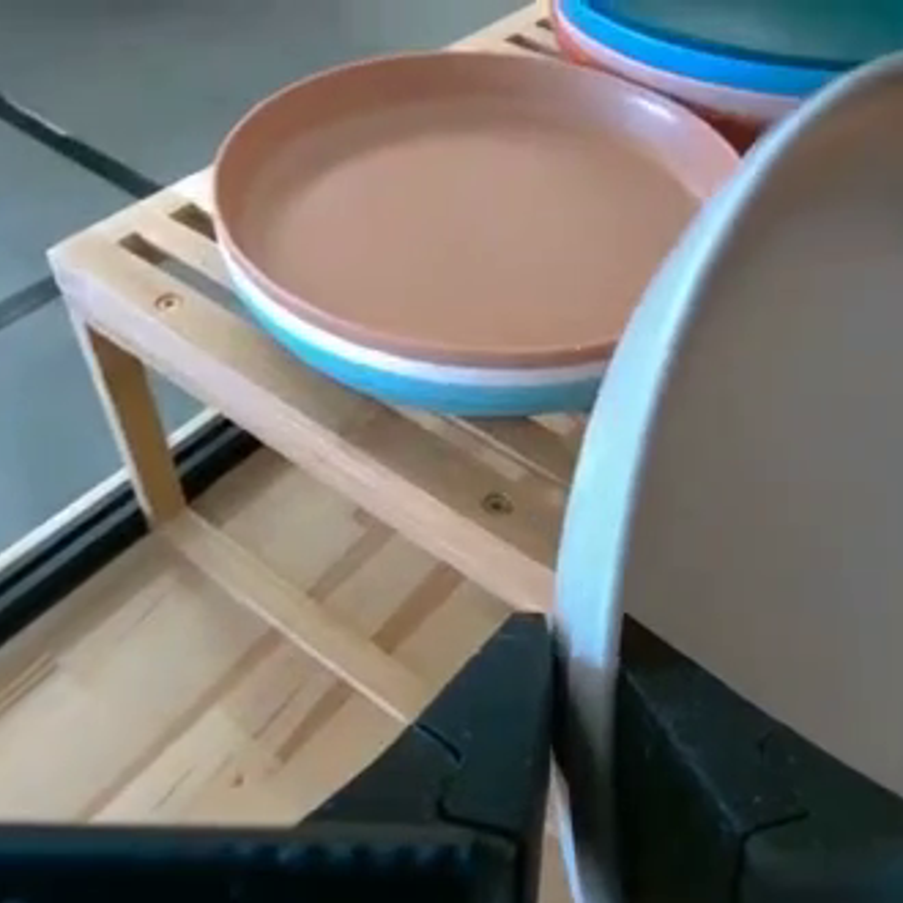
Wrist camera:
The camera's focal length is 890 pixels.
* **the peach plate at column 469, row 203 L/R of the jaws:** left
* **forward end effector travel left to the peach plate at column 469, row 203:** 24.3 cm
* **required vertical end effector shift to the peach plate at column 469, row 203, wrist frame:** up 4.6 cm
